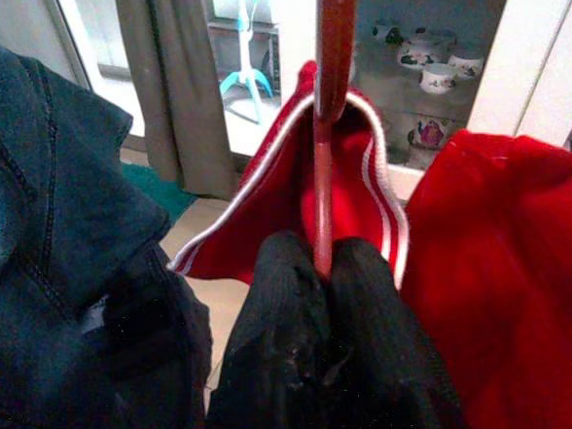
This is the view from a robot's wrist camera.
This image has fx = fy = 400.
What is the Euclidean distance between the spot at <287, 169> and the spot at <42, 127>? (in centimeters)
16.4 centimeters
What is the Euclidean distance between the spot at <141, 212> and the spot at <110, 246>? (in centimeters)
3.2 centimeters
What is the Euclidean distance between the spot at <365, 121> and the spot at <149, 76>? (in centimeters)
120.6 centimeters
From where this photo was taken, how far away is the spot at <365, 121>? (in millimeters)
100 millimeters
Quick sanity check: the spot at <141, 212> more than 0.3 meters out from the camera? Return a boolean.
false
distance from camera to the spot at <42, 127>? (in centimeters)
20.5 centimeters
